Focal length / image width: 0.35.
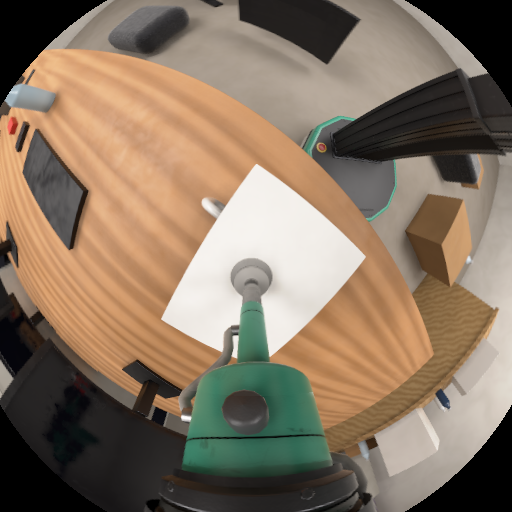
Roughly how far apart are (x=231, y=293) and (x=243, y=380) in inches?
5.71

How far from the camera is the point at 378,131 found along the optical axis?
1.139ft

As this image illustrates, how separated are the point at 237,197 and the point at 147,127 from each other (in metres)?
0.242

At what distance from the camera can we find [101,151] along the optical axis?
212mm

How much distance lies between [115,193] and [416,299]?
6.814 feet

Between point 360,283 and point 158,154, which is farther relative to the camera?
point 360,283

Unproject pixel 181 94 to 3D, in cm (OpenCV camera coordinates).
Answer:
(-12.5, -27.2, 19.3)

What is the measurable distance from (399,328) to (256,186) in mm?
560

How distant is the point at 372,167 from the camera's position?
2.216 feet

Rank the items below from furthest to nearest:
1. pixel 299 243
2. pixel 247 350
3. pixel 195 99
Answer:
pixel 195 99 → pixel 299 243 → pixel 247 350

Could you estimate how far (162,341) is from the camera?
35.9 centimetres

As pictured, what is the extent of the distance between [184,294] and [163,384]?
1.593 ft

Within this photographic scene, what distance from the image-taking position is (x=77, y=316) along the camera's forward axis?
34.5 centimetres

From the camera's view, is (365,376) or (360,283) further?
(365,376)

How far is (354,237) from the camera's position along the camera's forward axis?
28.6 cm

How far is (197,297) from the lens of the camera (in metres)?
0.194

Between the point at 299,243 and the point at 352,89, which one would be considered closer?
the point at 299,243

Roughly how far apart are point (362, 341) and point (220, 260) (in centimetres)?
44.1

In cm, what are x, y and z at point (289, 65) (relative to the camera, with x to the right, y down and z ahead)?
(21.4, -121.9, 65.5)

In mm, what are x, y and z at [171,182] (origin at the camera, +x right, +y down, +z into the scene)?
(-135, -118, 247)

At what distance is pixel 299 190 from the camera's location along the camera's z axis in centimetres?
25.9

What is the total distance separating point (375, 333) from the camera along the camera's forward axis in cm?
37.6

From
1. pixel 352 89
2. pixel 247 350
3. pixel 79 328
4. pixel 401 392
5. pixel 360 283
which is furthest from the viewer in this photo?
pixel 401 392
